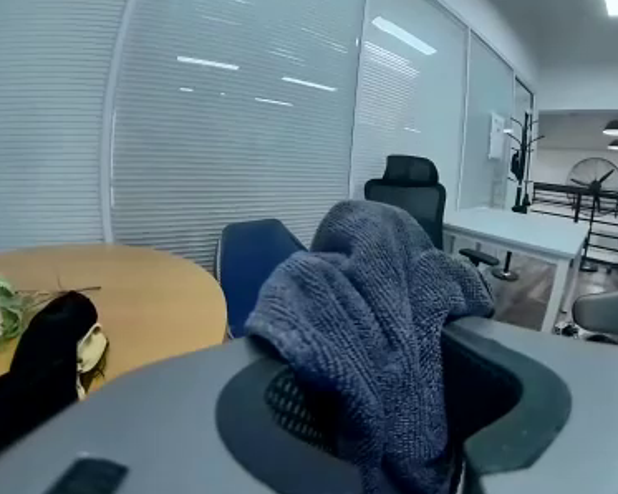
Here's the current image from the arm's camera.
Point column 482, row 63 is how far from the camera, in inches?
around 56.4 inches

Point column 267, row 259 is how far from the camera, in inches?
around 41.5 inches

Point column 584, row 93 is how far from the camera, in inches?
around 60.3 inches

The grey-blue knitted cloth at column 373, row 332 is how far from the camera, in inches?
around 2.8 inches

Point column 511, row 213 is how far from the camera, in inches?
around 61.9 inches

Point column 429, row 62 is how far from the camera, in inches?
around 47.8 inches

